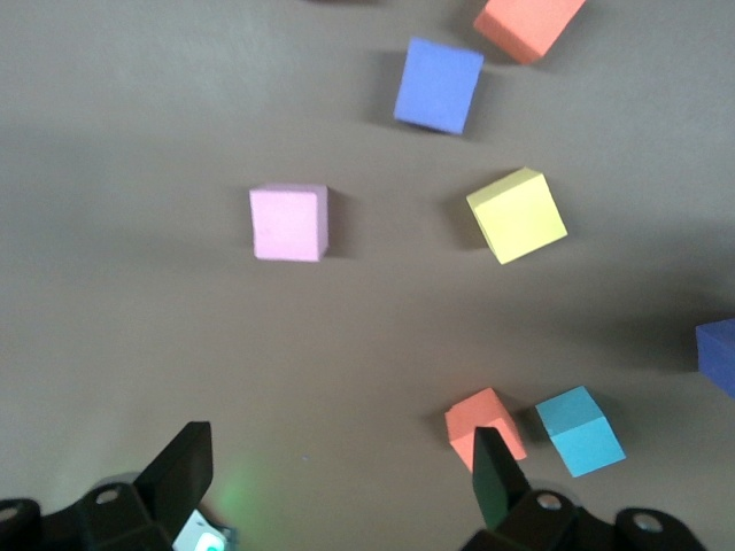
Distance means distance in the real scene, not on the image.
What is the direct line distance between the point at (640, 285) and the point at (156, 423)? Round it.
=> Straight line: 0.60 m.
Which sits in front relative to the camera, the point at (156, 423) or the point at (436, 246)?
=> The point at (436, 246) sits closer.
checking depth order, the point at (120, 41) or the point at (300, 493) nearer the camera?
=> It looks like the point at (120, 41) is nearer.
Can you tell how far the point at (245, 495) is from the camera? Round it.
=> About 0.60 m from the camera.
